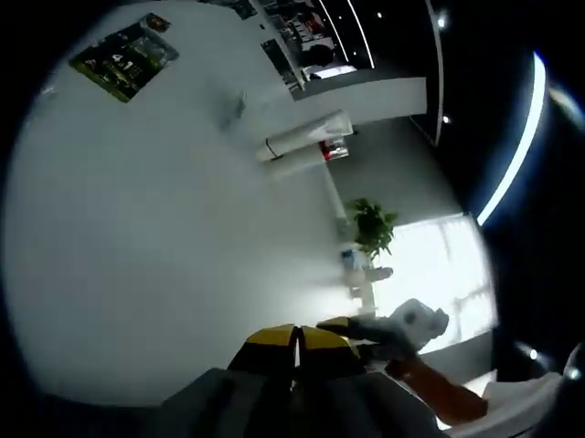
point <312, 239> z distance from camera	57.6 cm
point <157, 169> z-depth	14.0 cm
nearer item, point <241, 99> vs point <336, 101>	Point <241, 99>
point <335, 269> range from camera	83.5 cm
point <319, 344> depth value	8.6 cm
